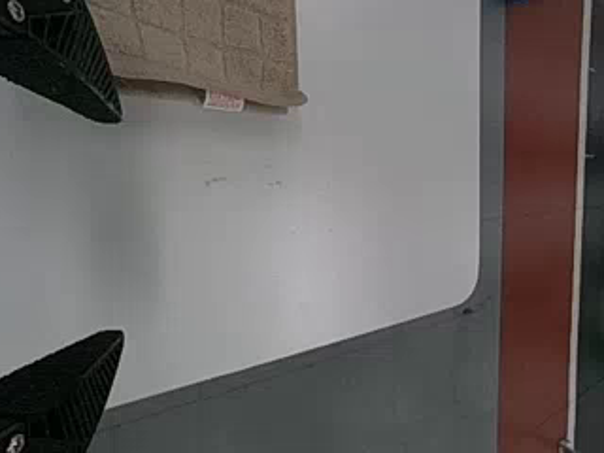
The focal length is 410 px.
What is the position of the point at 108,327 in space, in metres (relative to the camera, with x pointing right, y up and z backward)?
(-0.119, -0.062, -0.246)

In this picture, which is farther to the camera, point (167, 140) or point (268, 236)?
point (268, 236)

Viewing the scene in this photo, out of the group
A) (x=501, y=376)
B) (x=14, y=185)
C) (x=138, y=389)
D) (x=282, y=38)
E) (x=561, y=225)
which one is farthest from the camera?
(x=561, y=225)

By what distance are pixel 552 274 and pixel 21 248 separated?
8.999 feet

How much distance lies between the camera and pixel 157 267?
261 mm

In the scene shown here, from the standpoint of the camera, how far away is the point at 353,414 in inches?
59.15

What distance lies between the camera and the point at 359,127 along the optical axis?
1.171 ft

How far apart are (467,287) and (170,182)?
0.349m

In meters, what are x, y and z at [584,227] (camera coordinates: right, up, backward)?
(1.775, -0.005, -2.638)

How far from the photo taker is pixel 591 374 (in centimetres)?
283.4

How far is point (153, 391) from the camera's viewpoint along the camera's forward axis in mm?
264

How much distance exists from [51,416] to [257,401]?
4.011ft

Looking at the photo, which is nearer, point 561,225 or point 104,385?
point 104,385

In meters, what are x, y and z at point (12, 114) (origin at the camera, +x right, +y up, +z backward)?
(-0.155, 0.060, -0.210)

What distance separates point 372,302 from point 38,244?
0.270m

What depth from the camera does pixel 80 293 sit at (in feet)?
0.771

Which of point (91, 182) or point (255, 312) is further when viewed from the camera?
point (255, 312)

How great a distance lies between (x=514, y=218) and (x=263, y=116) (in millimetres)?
2161

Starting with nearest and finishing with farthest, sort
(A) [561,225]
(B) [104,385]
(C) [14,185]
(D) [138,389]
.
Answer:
(B) [104,385], (C) [14,185], (D) [138,389], (A) [561,225]

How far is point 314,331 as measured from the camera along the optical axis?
0.340 m

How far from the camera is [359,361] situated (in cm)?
150.0

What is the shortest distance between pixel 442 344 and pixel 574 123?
1669 millimetres

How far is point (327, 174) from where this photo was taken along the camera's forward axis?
33.9 cm
